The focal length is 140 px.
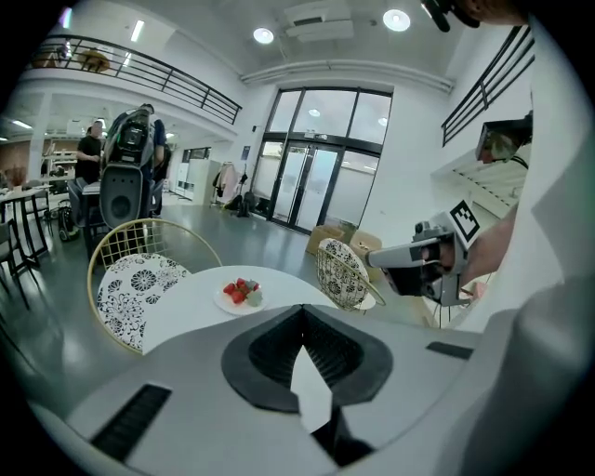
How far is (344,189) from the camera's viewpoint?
326.8 centimetres

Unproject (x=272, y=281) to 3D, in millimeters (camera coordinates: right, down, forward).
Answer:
(-89, 155, 464)

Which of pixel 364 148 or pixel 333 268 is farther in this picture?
pixel 364 148

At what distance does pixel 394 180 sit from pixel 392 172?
182 millimetres

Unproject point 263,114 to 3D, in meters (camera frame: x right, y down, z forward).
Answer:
(-1.054, -3.636, 3.365)

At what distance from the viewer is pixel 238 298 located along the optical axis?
31.2cm

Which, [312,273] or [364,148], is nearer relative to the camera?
[312,273]

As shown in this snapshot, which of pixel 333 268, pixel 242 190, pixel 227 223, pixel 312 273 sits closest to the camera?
pixel 333 268

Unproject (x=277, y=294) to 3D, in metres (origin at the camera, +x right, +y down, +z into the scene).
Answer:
(-0.065, 0.177, 0.407)

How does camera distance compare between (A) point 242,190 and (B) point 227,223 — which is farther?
(A) point 242,190

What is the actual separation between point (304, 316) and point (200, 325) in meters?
0.28

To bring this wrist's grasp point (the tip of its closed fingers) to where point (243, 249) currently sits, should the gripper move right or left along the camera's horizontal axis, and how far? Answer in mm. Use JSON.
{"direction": "left", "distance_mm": 904}

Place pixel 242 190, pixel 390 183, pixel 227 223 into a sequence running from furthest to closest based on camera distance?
1. pixel 242 190
2. pixel 227 223
3. pixel 390 183

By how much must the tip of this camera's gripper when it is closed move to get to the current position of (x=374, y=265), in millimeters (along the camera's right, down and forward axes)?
(101, -11, 76)

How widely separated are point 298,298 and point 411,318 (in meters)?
2.17

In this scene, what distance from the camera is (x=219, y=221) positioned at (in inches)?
119.12

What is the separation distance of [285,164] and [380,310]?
3.99 meters

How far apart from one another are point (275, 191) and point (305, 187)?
895 millimetres

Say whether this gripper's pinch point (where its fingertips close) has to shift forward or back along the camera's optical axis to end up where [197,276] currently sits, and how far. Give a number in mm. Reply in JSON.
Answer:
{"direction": "forward", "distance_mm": 247}

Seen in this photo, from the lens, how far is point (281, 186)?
12.769 ft

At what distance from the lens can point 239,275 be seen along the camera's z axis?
436mm

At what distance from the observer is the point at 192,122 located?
252.8cm

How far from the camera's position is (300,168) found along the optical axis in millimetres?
3590

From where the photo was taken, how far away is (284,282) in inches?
18.82

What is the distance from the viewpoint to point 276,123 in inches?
141.27

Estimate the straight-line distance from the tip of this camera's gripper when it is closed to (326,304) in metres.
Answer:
0.35

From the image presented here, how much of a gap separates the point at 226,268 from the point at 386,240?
10.253 ft
